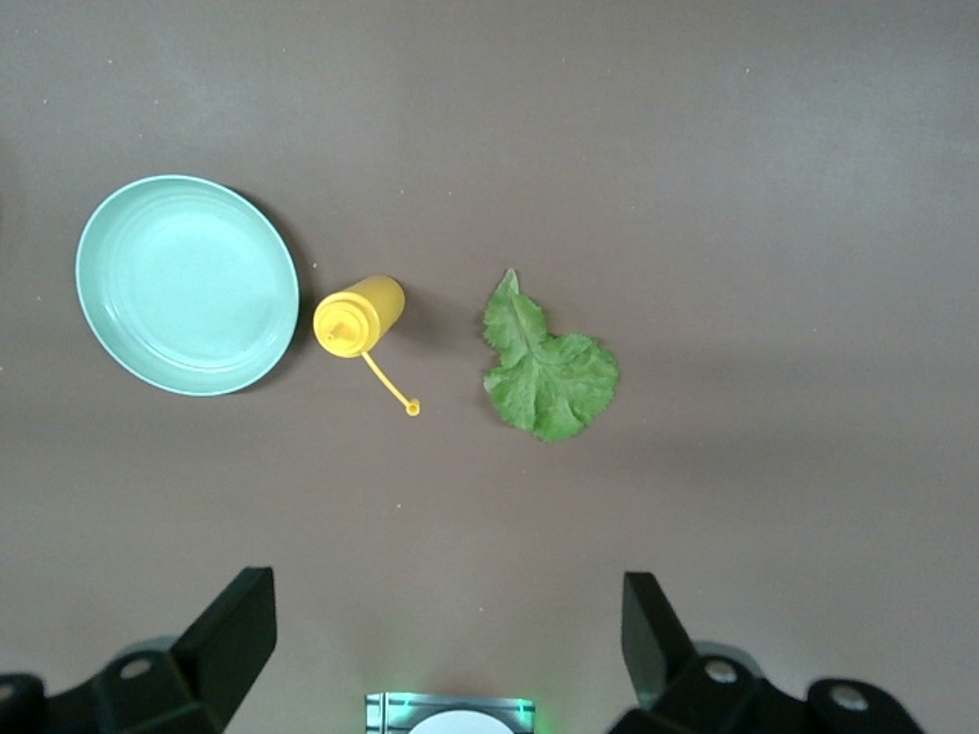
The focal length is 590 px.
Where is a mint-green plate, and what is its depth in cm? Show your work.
Location: (185, 283)
Endpoints: (104, 201), (271, 369)
Size in pixels = √((271 − 104)² + (369 − 201)²) = 237 px
Actual size ≈ 20.1 cm
Distance = focal length × actual size / size in pixels = 590 × 20.1 / 237 = 50.0 cm
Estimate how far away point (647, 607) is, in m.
0.128
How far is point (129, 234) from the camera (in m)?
0.531
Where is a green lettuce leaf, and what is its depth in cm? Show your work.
Location: (545, 367)
Endpoints: (482, 322), (594, 417)
Size in pixels = √((594 − 482)² + (417 − 322)²) = 147 px
Actual size ≈ 14.4 cm
Distance = focal length × actual size / size in pixels = 590 × 14.4 / 147 = 57.8 cm
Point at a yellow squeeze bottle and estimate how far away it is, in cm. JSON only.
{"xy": [360, 315], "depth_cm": 40.9}
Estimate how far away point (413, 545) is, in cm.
62.6
